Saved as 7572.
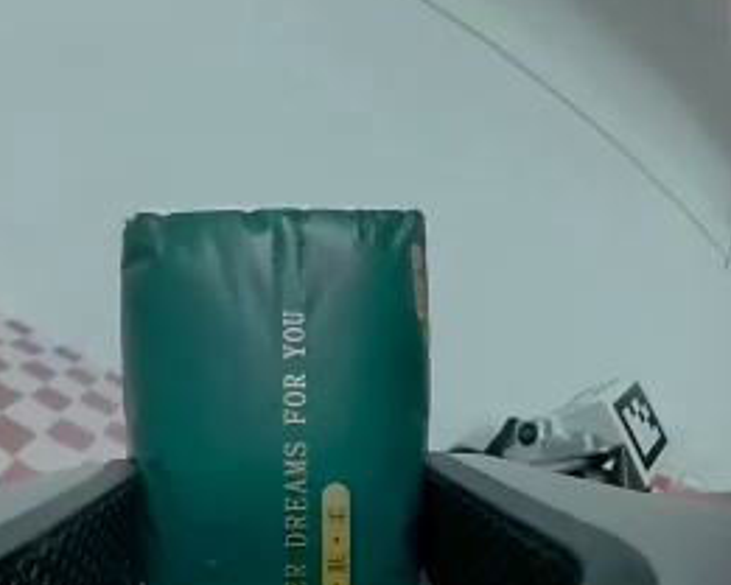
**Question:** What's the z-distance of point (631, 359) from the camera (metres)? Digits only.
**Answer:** 1.491

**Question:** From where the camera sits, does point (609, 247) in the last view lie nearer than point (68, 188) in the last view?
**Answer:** No

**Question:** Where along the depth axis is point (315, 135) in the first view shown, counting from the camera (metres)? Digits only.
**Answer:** 1.049

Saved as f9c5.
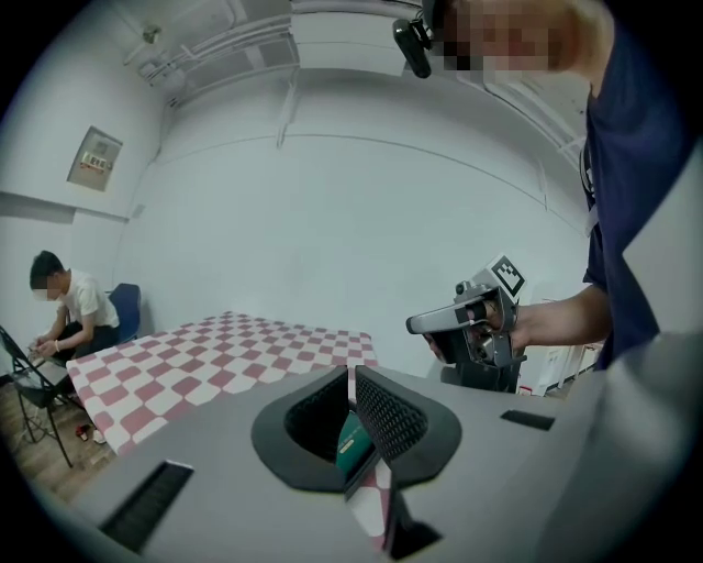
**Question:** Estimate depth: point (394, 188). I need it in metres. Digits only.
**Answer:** 1.000

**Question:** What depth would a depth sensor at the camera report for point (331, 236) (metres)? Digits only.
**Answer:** 1.018

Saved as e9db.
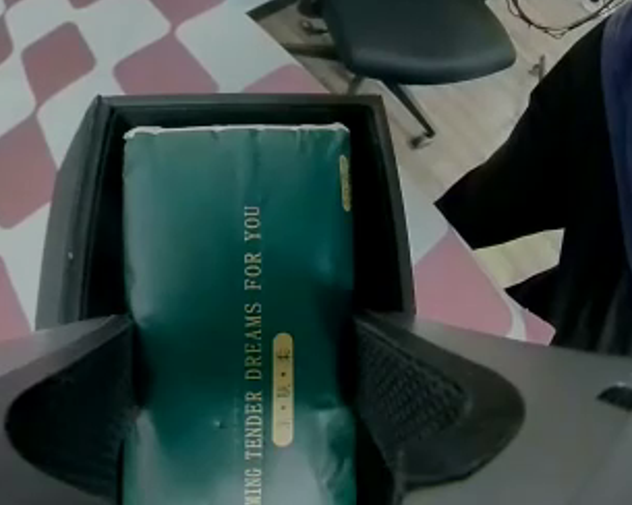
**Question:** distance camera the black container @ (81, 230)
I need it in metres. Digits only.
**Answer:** 0.091

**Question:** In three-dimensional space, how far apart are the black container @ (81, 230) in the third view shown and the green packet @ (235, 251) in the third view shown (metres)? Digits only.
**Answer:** 0.061

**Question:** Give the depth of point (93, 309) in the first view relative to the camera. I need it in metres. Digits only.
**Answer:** 0.889

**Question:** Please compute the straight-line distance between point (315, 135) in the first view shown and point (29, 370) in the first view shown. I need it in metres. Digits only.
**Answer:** 0.868

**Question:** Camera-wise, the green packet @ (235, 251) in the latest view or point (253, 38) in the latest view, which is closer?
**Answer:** green packet @ (235, 251) in the latest view

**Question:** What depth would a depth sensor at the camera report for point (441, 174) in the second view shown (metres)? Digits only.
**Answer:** 0.989

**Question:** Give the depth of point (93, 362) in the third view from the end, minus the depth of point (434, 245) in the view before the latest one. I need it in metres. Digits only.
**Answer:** -0.133

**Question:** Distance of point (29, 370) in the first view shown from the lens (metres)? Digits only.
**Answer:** 0.651

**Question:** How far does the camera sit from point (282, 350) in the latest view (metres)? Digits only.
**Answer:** 0.088

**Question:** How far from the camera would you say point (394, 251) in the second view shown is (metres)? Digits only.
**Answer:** 1.023

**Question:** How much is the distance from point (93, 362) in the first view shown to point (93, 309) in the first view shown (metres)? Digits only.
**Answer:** 0.132

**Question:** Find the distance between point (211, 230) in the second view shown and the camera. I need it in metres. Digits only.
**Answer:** 1.009

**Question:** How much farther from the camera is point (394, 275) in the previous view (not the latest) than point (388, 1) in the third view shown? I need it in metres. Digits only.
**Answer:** 0.431

